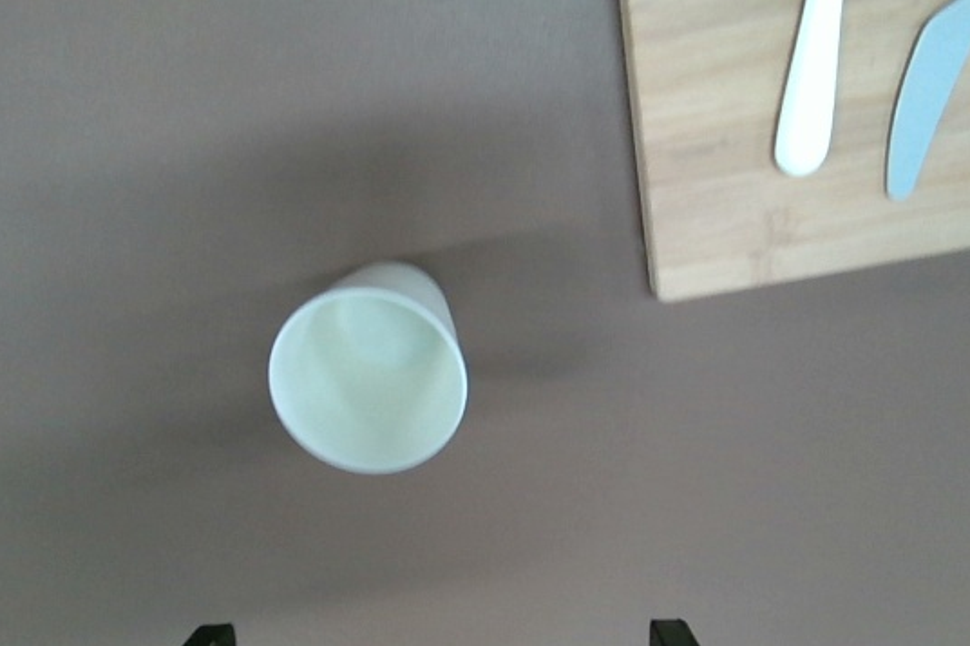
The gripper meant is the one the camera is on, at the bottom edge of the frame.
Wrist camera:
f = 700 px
TCP aim correction toward the cutting board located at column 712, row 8 - Right: 10 centimeters, then up: 19 centimeters
lateral and vertical fingertip move to the grey knife - Right: 20 centimeters, then up: 18 centimeters
the cup up/down from approach axis (gripper frame) - Up: 5 centimeters
lateral move to align with the cup - Left: 5 centimeters
